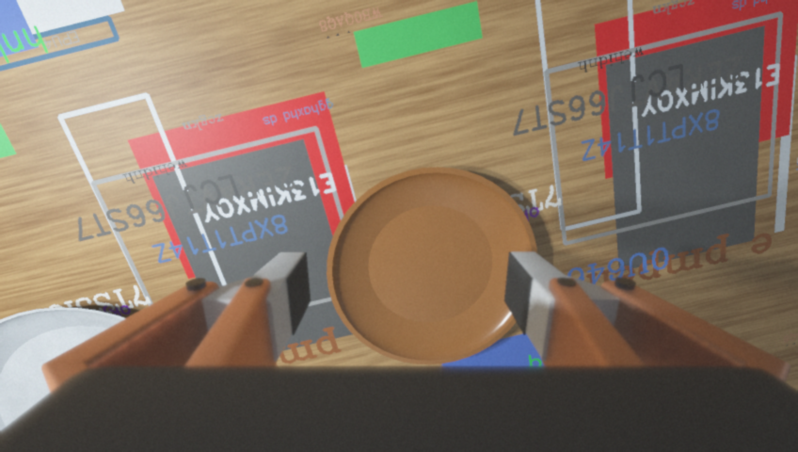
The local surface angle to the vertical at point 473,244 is 90 deg.
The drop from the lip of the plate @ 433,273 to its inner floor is 1.3 cm.
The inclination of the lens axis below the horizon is 75 deg.
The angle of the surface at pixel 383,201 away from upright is 64 deg.
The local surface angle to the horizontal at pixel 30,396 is 0 deg.
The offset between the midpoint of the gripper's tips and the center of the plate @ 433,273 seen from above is 5.5 cm.
